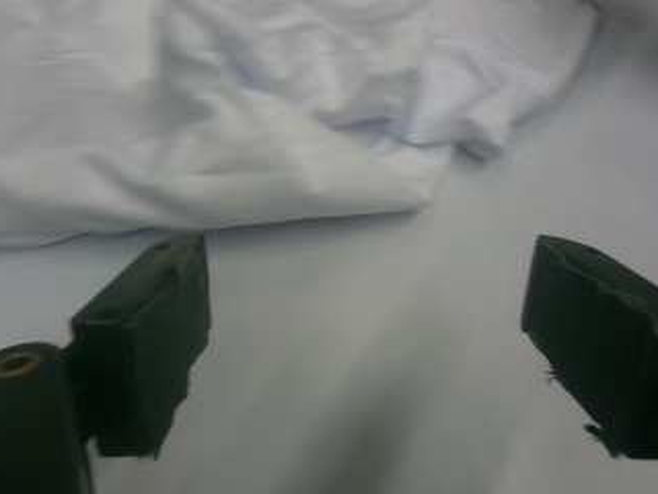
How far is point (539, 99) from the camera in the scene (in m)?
0.230

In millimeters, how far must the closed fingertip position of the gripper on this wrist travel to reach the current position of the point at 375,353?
36

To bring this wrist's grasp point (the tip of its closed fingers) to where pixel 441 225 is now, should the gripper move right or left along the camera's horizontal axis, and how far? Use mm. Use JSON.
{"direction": "right", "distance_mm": 34}

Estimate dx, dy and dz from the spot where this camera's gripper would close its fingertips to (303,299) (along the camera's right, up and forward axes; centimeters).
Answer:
(-1.8, -1.0, 3.2)

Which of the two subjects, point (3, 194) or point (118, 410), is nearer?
point (118, 410)

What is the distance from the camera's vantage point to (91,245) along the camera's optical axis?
5.75 inches

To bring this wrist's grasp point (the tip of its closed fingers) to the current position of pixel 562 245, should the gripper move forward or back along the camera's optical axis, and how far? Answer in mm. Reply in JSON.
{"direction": "back", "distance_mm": 23}

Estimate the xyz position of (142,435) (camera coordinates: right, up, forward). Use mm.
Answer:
(-29, -29, 69)

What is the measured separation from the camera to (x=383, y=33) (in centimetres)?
24.0

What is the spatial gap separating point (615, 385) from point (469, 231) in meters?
0.103

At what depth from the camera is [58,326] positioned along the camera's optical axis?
0.425 feet

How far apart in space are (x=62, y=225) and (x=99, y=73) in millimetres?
80

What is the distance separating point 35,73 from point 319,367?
0.564 ft

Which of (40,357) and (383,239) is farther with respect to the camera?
(383,239)

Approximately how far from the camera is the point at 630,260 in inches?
6.99

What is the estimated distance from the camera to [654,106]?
0.246 meters

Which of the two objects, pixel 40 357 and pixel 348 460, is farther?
pixel 348 460

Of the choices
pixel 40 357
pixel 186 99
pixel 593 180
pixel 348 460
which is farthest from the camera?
pixel 593 180

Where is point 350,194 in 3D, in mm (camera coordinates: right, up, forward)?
(8, 19, 162)

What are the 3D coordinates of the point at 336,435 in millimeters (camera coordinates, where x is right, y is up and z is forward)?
(2, -52, 124)

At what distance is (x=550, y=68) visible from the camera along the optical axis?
0.822ft

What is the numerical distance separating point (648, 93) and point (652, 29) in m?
0.085

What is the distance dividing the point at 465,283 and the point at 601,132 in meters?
0.130

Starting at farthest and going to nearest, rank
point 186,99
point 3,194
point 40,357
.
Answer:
point 186,99 → point 3,194 → point 40,357

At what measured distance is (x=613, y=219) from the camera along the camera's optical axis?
190mm

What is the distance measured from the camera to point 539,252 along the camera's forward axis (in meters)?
0.094

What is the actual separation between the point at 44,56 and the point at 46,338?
13.5cm
